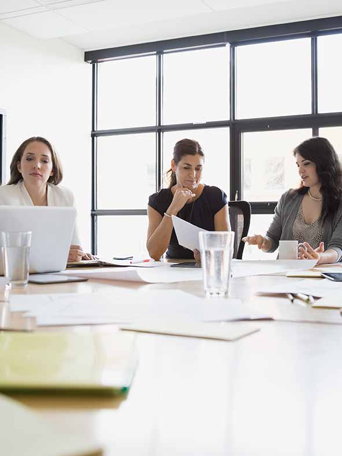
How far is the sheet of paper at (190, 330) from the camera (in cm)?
80.8
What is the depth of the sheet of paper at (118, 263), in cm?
209.6
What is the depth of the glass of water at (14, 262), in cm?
133.1
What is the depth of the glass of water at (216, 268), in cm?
122.9
